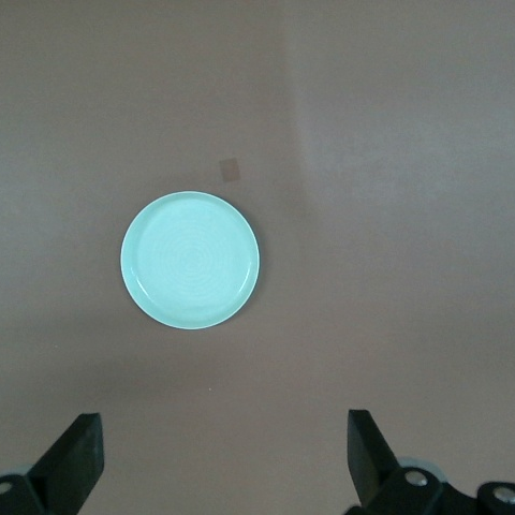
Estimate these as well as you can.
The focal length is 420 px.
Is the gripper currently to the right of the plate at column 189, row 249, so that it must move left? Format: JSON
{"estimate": true}
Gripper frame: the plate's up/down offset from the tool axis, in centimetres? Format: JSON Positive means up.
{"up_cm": 4.4}
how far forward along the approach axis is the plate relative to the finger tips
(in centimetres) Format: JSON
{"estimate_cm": 41.1}
